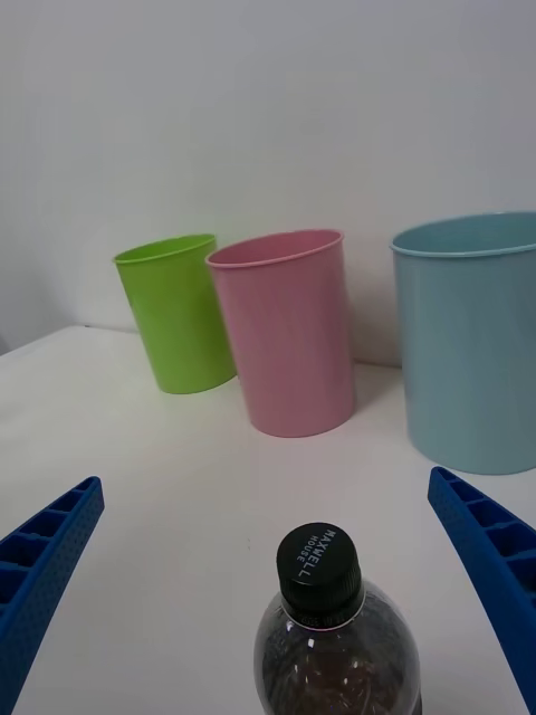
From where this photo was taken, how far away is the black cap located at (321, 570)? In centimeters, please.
15.2 centimeters
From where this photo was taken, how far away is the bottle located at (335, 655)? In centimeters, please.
15.9 centimeters
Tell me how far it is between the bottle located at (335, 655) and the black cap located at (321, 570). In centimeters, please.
3.6 centimeters
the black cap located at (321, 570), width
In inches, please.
1.1 inches
